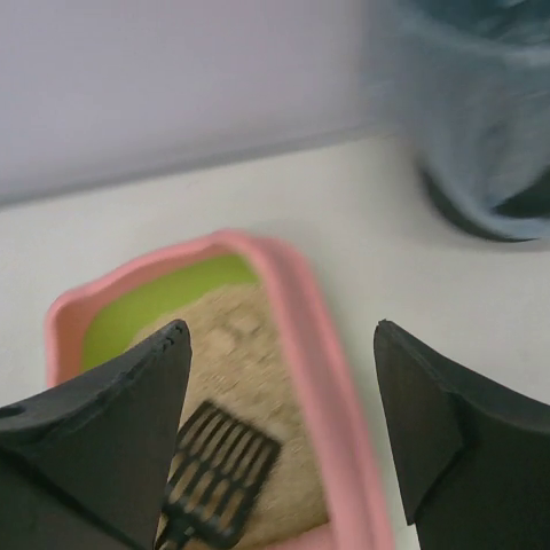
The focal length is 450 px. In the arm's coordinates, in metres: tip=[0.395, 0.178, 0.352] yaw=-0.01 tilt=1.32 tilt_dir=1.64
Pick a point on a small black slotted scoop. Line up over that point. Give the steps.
Small black slotted scoop: pixel (225, 458)
Where the gripper would land: (386, 428)
Offset right in the image ≈ -0.146 m
Offset up in the image ≈ -0.028 m
Image right, in the arm's axes = (cos(yaw), sin(yaw)) = (cos(-0.01), sin(-0.01)) = (1.000, -0.010)
Image up, in the arm's axes = (-sin(yaw), cos(yaw)) = (0.010, 1.000)
Move = offset right × image right + offset up × image up = -0.146 × (1.000, -0.010) + (-0.028) × (0.010, 1.000) = (-0.146, -0.027) m
Goal = tip + move = (0.395, 0.178) + (-0.146, -0.027) = (0.249, 0.151) m
Length of the move = √((-0.146)² + (-0.027)²) = 0.148 m
Lined up before the move (within 0.02 m)? 0.148 ≥ 0.02, so no
